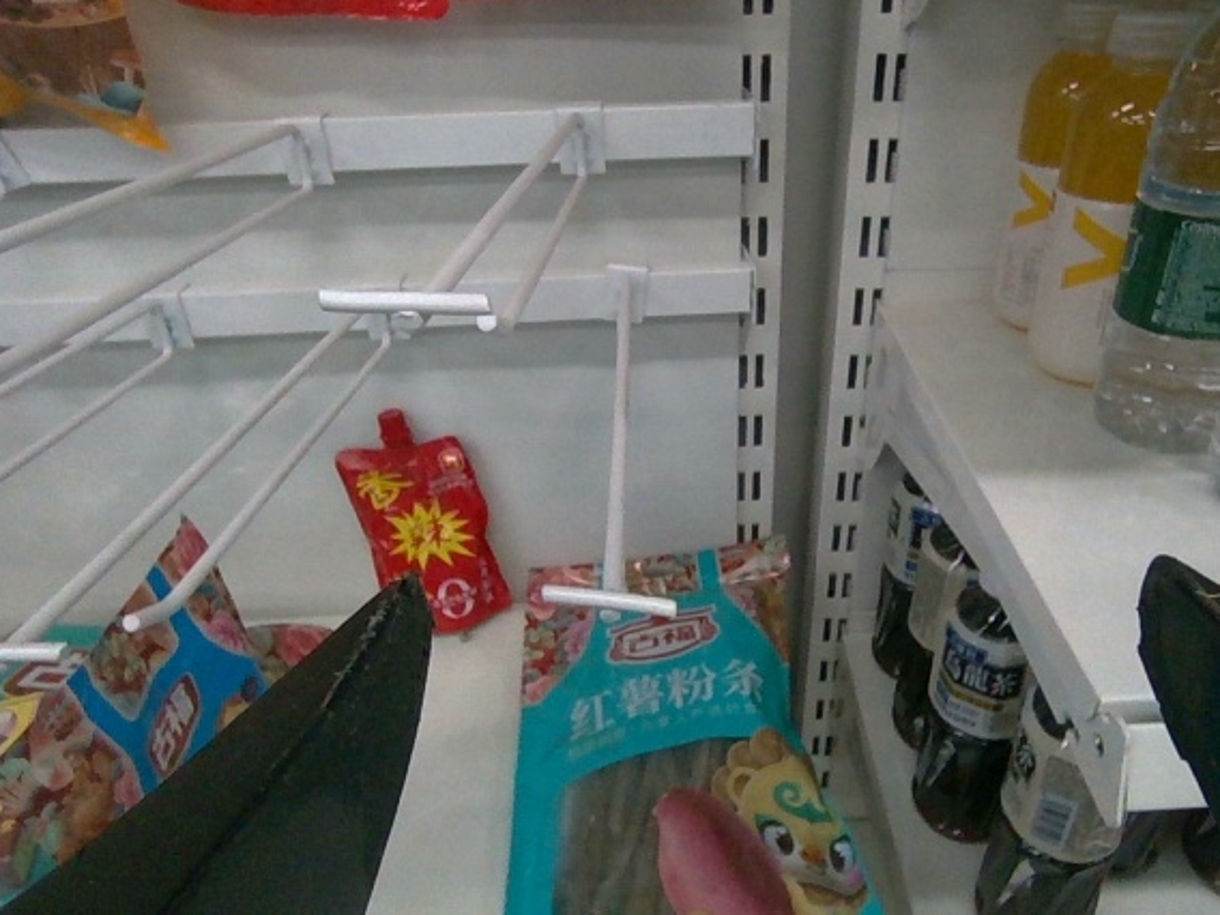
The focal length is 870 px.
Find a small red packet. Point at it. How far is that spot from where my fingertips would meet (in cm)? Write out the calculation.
Where the fingertips would meet: at (781, 617), depth ~ 10.0 cm
Small red packet: at (413, 490), depth ~ 60.6 cm
Forward = object depth - fingertip depth = 60.6 - 10.0 = 50.6 cm
Right of the fingertips ~ -21.4 cm
Down from the fingertips ~ 2.6 cm
Total distance = sqrt(forward**2 + right**2 + down**2) = sqrt(50.6**2 + (-21.4)**2 + 2.6**2) = 55.0 cm
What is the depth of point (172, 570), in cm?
38.4
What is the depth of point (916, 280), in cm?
57.5
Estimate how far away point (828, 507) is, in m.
0.670
